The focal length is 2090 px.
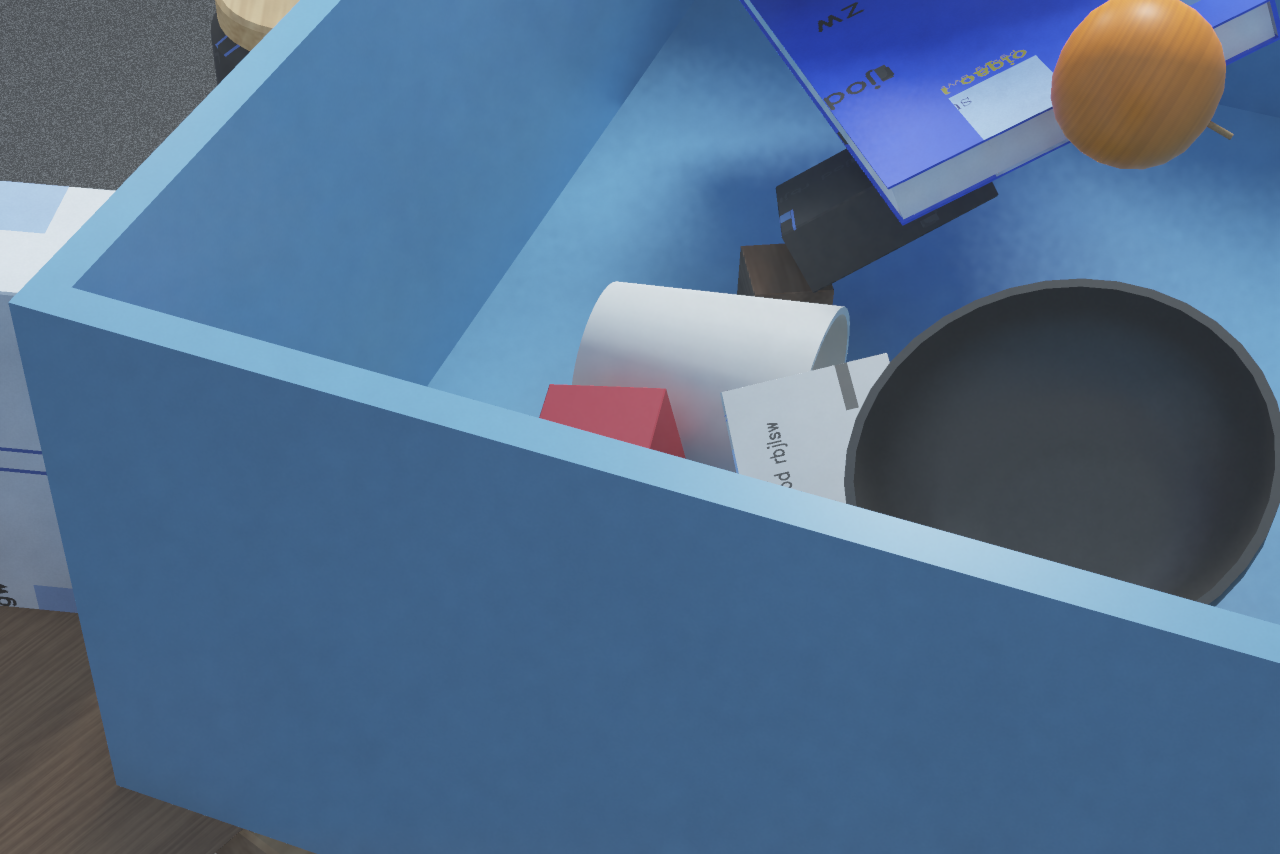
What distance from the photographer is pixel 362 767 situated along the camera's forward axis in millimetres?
678

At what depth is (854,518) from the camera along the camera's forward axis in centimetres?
53.8

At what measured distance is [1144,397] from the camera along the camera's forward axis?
2.117ft

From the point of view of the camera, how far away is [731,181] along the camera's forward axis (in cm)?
101.4

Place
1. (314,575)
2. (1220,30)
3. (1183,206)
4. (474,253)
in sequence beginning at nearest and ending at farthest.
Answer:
(314,575), (1220,30), (474,253), (1183,206)

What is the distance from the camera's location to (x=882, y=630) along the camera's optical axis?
1.801 feet

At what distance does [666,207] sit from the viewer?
39.26 inches

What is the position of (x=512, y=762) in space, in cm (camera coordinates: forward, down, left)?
(64.6, 10.4, 3.9)

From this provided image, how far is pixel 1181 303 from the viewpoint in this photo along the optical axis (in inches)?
24.62

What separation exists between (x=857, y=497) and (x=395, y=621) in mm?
143

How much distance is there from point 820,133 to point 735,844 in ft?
1.642

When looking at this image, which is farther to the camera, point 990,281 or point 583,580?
point 990,281

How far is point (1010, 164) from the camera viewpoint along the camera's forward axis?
0.808 m

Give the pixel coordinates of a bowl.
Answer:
(1079, 435)

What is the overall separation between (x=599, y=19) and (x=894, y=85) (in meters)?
0.192

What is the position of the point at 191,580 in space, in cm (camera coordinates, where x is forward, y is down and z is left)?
(64.6, 4.7, 13.8)

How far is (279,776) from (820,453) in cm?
21.3
